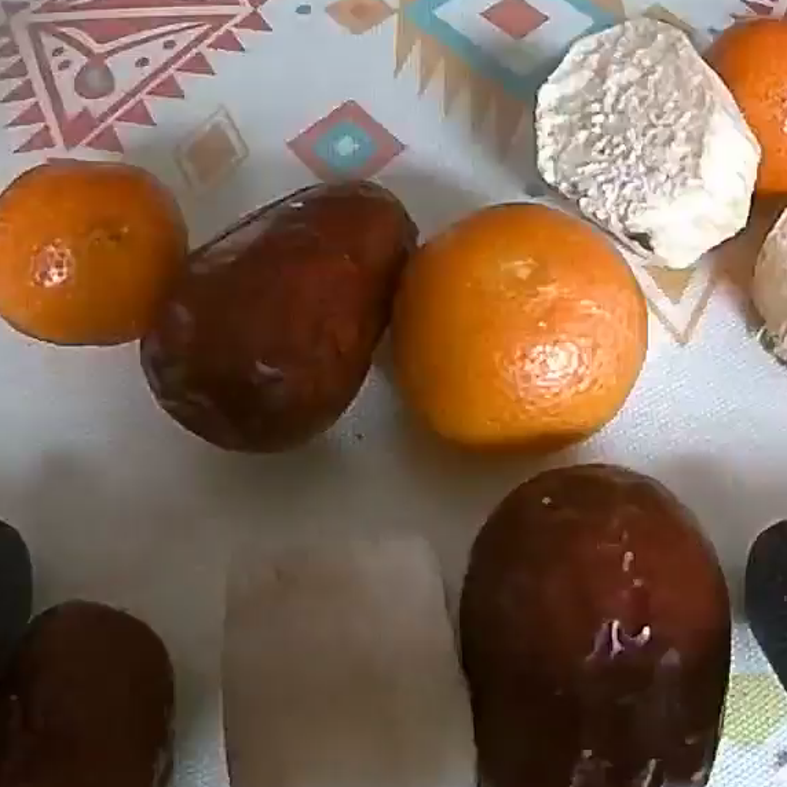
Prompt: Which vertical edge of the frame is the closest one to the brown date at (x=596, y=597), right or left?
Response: Right

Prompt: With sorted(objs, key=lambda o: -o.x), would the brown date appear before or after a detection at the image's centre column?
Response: Before

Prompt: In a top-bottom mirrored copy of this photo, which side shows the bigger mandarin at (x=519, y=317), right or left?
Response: Right

